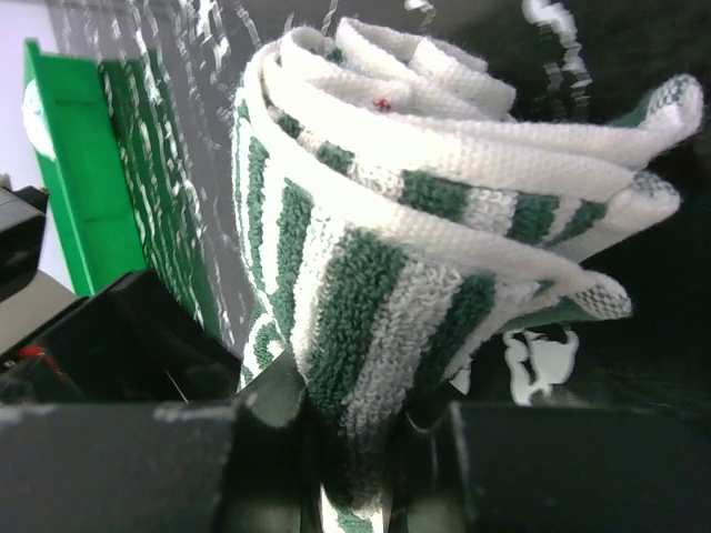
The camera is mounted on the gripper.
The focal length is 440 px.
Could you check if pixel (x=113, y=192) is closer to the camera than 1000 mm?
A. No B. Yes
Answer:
B
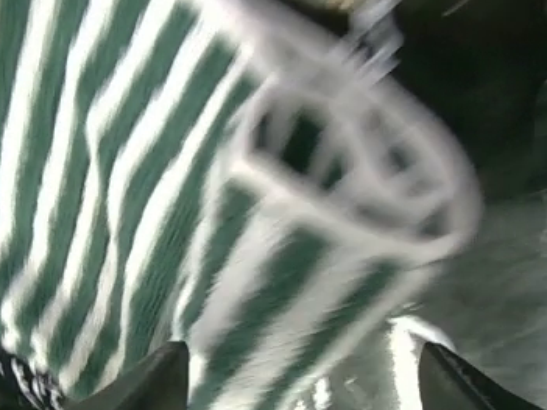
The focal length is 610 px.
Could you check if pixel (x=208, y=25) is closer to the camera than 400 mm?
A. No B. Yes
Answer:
B
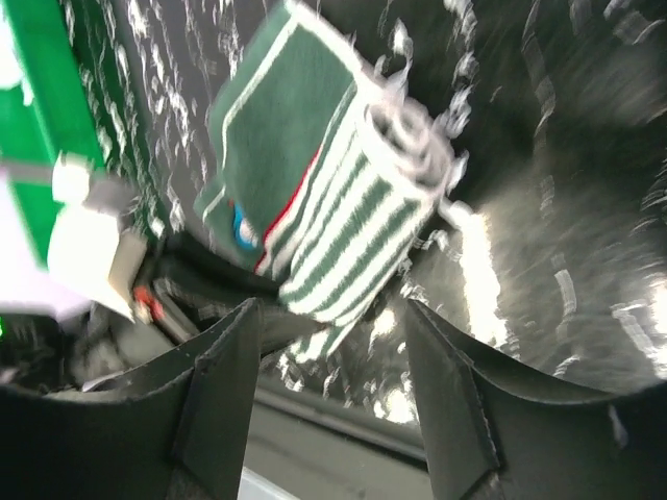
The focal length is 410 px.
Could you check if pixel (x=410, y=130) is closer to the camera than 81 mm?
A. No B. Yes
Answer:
A
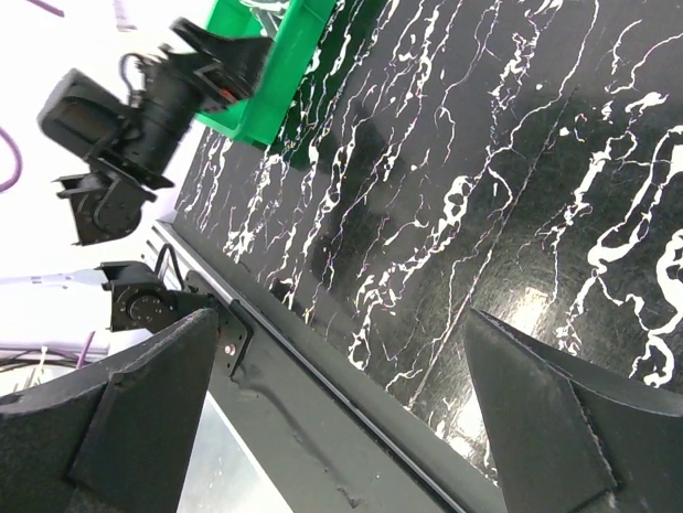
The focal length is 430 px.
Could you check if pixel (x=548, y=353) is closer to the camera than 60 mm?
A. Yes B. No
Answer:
B
